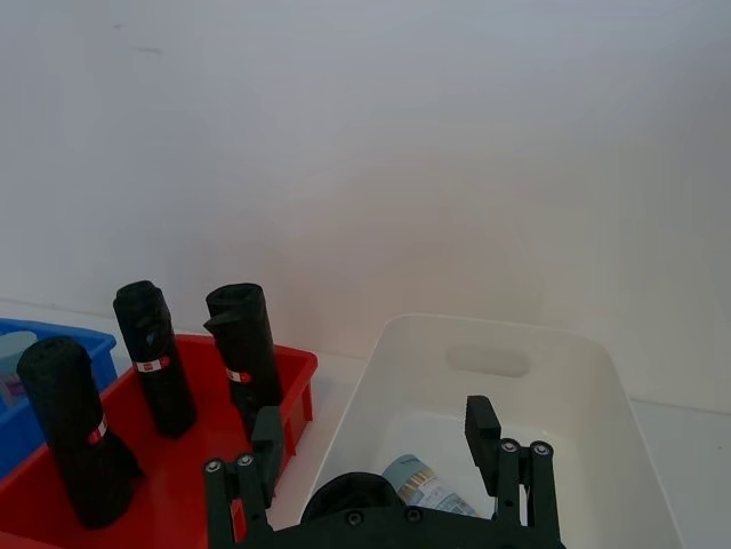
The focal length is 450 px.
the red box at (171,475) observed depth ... 41.0 cm.
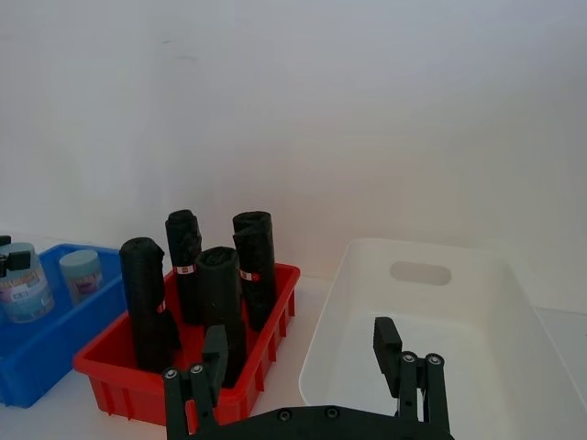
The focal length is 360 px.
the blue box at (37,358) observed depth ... 37.9 cm.
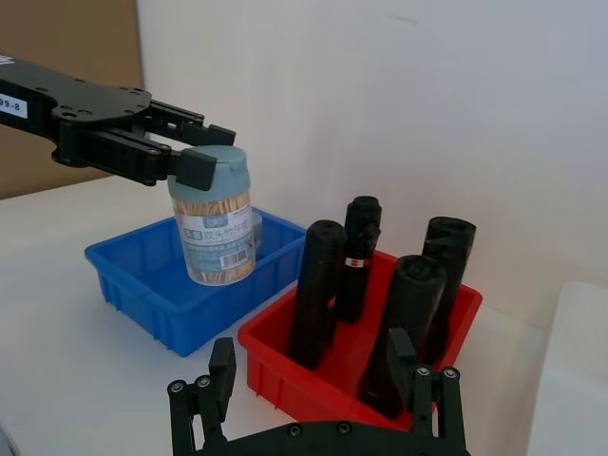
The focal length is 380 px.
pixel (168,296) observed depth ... 49.2 cm.
